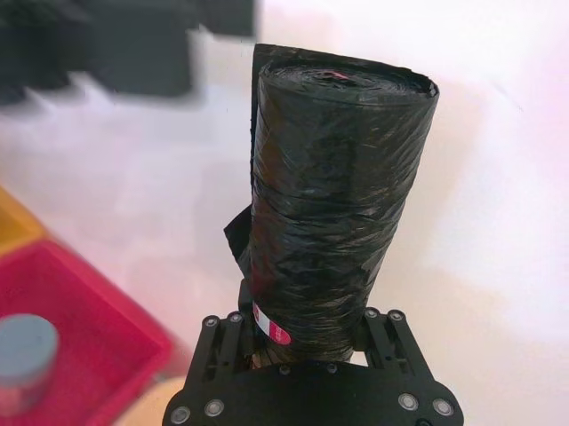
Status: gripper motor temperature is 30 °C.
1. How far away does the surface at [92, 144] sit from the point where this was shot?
Roughly 28.9 centimeters
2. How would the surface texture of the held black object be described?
Shiny and wrinkled
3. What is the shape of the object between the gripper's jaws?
The object is roughly cylindrical.
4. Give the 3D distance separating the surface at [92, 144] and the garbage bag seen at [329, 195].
Roughly 26.8 centimeters
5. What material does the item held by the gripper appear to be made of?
Thin plastic film
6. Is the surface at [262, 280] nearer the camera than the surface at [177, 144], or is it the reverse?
The surface at [262, 280]
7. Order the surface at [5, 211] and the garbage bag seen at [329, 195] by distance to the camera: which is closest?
The garbage bag seen at [329, 195]
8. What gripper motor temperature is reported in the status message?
The reported gripper motor temperature is 30 °C.
